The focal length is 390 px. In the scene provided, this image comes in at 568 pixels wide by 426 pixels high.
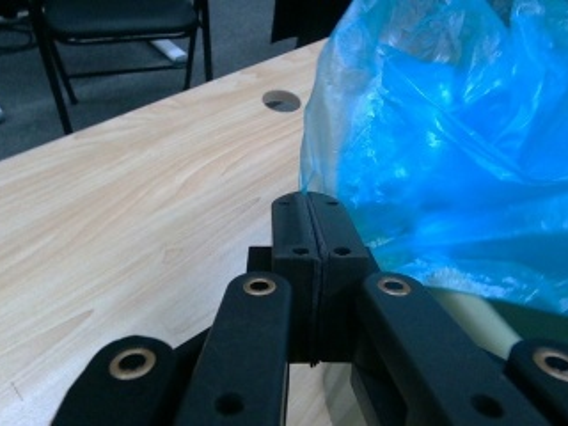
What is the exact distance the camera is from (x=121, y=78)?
150.4 centimetres

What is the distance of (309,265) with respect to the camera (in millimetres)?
81

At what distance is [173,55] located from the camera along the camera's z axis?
160.2 centimetres

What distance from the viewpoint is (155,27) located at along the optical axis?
96.8cm

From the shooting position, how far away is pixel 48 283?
28.6 cm

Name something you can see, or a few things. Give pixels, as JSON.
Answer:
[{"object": "film", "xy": [478, 151]}]

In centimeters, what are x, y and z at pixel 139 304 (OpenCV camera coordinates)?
(-10.9, 6.9, 28.6)

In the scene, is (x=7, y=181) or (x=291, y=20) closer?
(x=7, y=181)

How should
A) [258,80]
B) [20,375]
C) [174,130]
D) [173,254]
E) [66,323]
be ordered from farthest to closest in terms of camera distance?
[258,80] > [174,130] > [173,254] > [66,323] > [20,375]

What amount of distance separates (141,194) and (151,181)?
0.060ft

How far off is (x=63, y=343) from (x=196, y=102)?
308mm

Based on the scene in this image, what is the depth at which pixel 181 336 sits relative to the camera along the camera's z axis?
0.275 meters

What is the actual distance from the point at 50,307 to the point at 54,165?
0.511 feet

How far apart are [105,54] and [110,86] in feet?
0.720

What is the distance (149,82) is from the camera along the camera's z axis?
1.512m

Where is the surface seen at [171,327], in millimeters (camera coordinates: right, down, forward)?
(-83, 84, 279)

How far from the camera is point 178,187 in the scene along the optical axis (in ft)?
1.212

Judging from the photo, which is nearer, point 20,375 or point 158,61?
point 20,375
